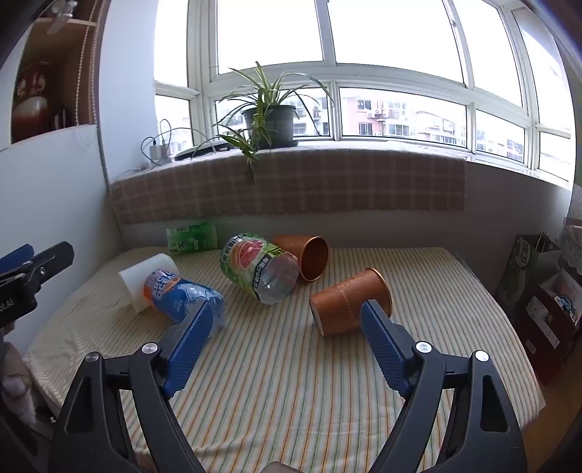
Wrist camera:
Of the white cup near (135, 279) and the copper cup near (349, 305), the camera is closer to the copper cup.
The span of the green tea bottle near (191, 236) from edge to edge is 6 cm.
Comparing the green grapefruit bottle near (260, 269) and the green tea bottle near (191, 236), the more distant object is the green tea bottle.
